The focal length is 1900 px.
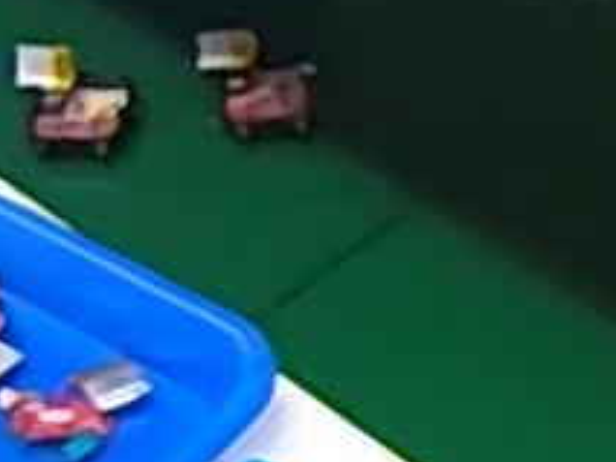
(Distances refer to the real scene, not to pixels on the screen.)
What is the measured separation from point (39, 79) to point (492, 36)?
30.56 inches

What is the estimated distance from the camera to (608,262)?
1390 millimetres

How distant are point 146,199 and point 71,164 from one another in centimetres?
3.6

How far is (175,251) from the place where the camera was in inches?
26.88

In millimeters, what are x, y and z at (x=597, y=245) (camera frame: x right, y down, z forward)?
(214, 10, 1395)

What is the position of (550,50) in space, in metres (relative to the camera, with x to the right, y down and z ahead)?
(0.185, -0.137, 1.441)

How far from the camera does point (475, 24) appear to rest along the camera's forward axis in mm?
1475

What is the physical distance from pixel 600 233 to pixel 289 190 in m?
0.750

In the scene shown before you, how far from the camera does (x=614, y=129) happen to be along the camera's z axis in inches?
55.41

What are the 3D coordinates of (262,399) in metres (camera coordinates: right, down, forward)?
(-0.014, 0.052, 0.583)

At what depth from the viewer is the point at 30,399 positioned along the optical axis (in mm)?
611

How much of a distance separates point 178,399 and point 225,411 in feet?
0.105

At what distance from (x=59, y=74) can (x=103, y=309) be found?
0.129 metres

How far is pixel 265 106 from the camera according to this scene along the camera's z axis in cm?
71.1

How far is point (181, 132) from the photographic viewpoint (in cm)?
72.5

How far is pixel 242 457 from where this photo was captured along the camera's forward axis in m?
0.591

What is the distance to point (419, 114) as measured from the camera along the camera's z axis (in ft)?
4.869

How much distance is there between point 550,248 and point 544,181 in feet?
0.170
